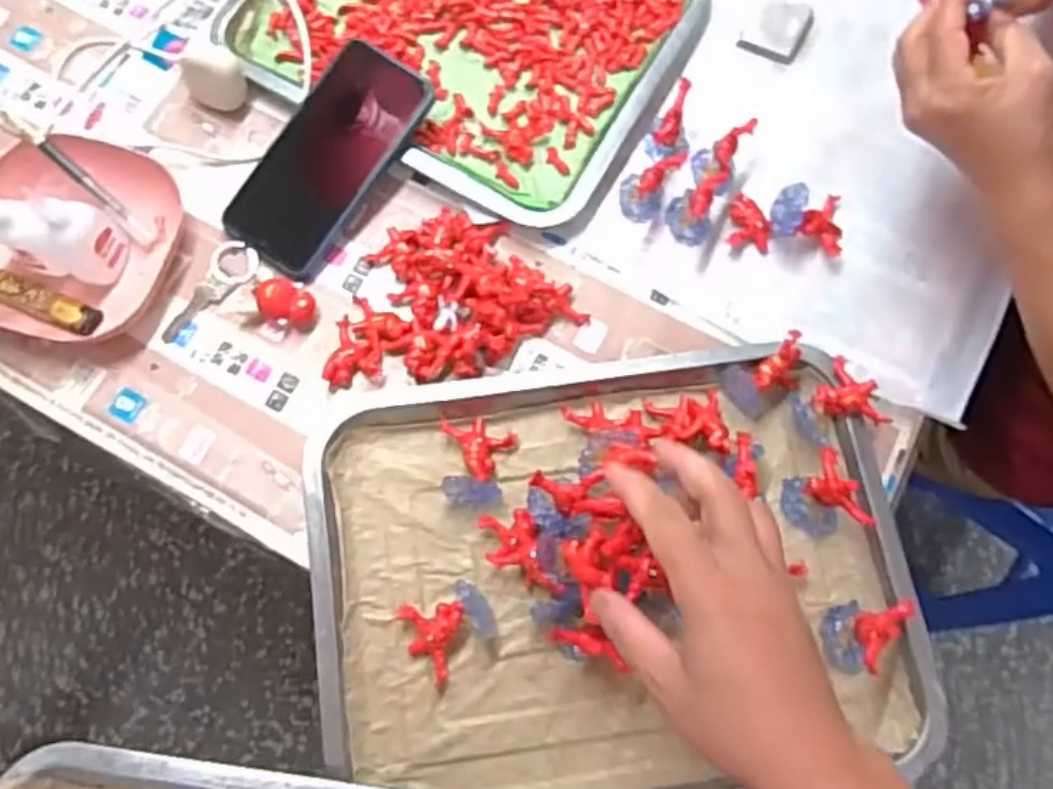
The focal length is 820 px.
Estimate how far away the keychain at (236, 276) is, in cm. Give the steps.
Edge pixels: (161, 332), (318, 319)
Physical size ≈ 10.5 cm
Size in the image = √((318 − 161)² + (332 − 319)²) = 158 px
Depth = focal length × physical size / size in the image = 820 × 10.5 / 158 = 54.5 cm
